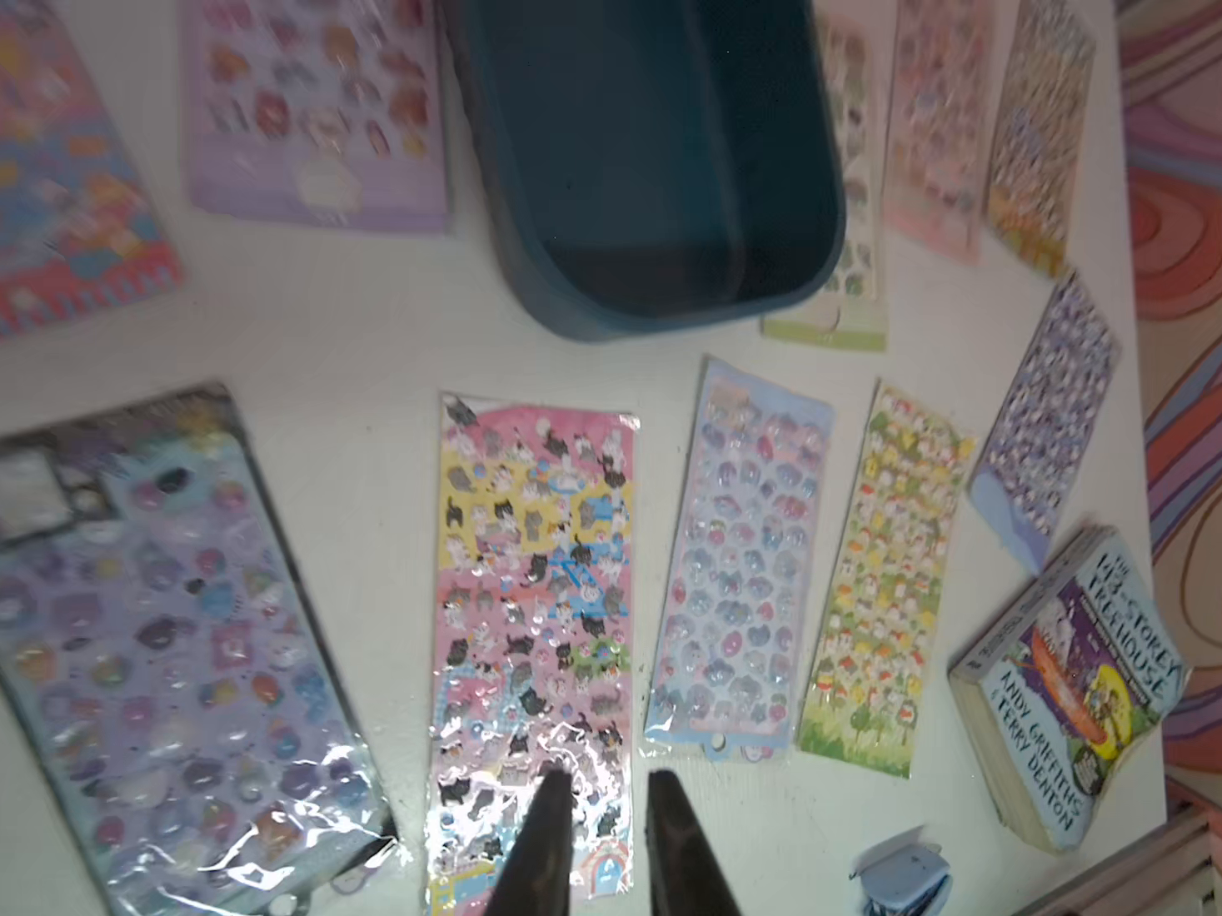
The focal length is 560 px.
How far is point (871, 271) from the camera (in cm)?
36.2
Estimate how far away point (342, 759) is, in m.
0.229
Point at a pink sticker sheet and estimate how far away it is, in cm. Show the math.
Pixel: (539, 494)
Endpoints: (433, 667), (630, 674)
Size in the image = √((630 − 433)² + (674 − 667)²) = 197 px
Actual size ≈ 9.5 cm
Depth = focal length × actual size / size in the image = 560 × 9.5 / 197 = 27.0 cm
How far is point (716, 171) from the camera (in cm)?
31.5
